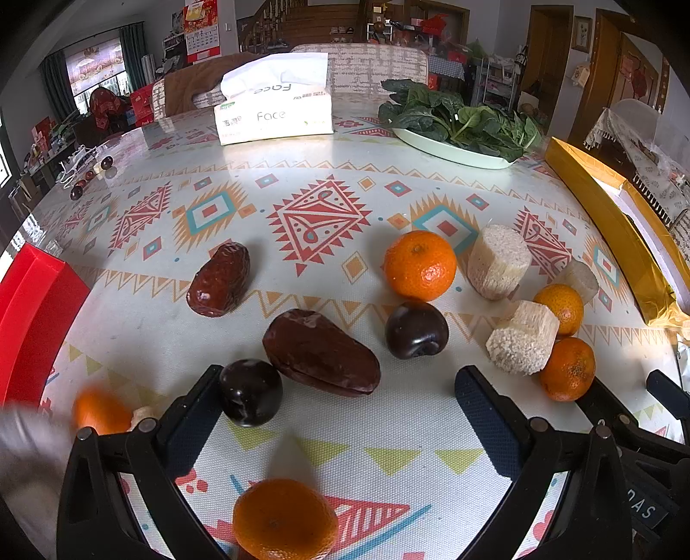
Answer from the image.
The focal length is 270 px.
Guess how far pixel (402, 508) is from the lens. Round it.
The camera is 8 centimeters from pixel (402, 508).
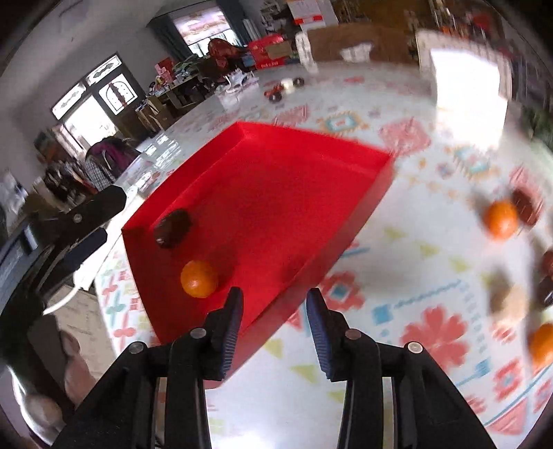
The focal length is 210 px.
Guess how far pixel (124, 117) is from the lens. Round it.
The camera is 317 centimeters from pixel (124, 117).
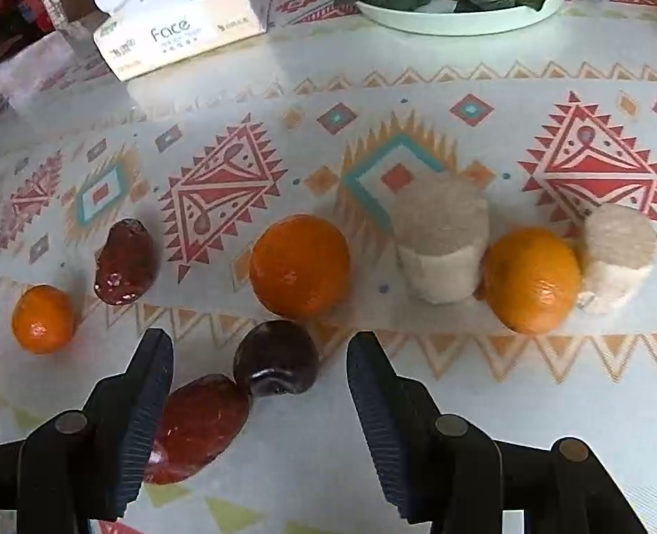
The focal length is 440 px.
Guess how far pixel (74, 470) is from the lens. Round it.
The camera is 6 centimeters from pixel (74, 470).
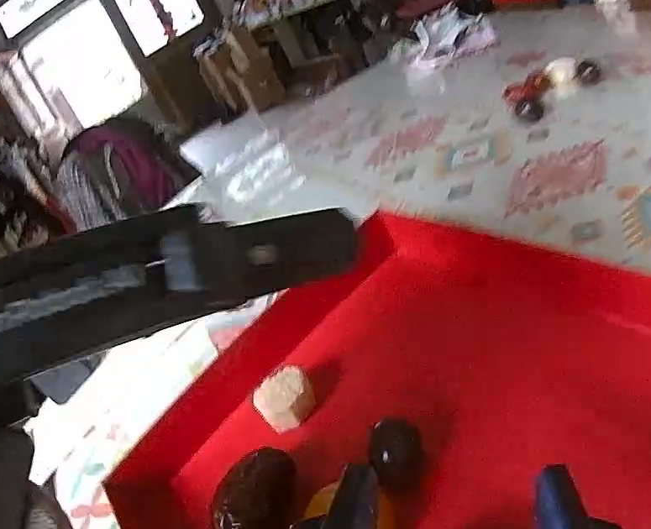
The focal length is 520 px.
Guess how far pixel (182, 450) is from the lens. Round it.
The camera is 27 centimeters from pixel (182, 450).
